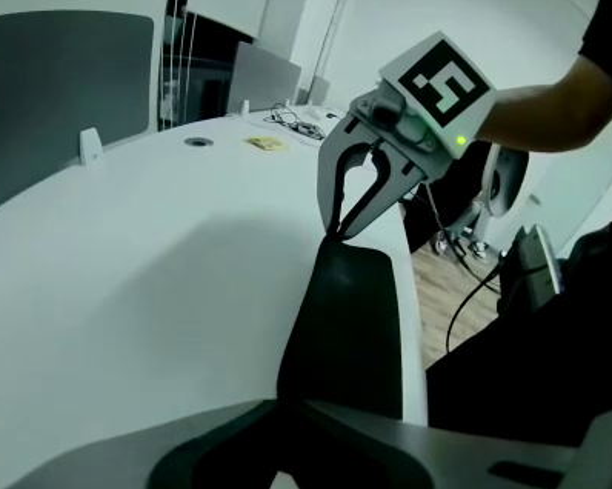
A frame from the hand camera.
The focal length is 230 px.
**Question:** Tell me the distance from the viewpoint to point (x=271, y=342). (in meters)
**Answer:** 0.182

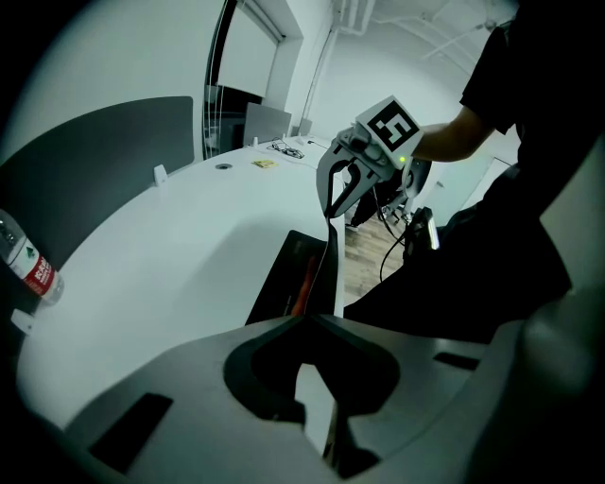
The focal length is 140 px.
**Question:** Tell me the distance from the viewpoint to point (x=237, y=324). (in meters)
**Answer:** 0.168

